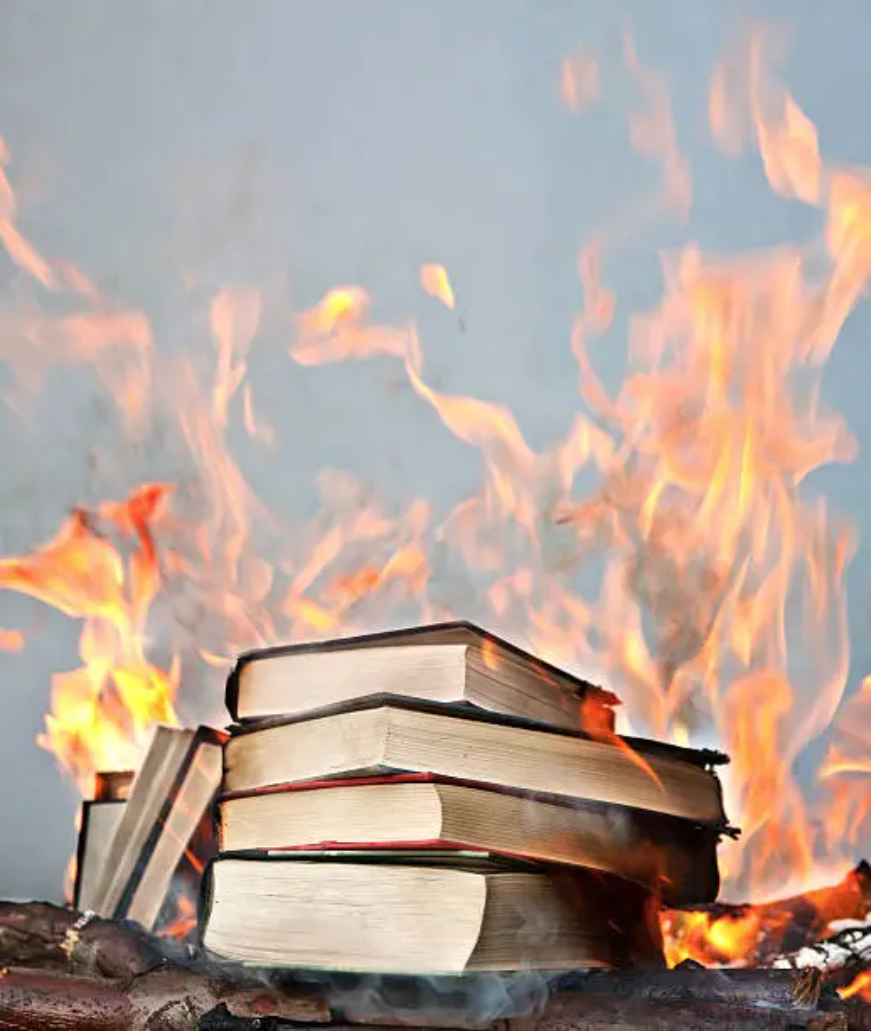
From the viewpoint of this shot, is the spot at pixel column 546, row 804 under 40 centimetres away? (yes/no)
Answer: No
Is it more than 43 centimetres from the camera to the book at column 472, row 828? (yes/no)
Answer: Yes
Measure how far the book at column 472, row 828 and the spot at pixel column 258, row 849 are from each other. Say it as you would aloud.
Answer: Eleven centimetres
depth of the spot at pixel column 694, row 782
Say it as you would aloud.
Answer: One hundred four centimetres
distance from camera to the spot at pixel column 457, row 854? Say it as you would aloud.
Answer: Ninety-two centimetres
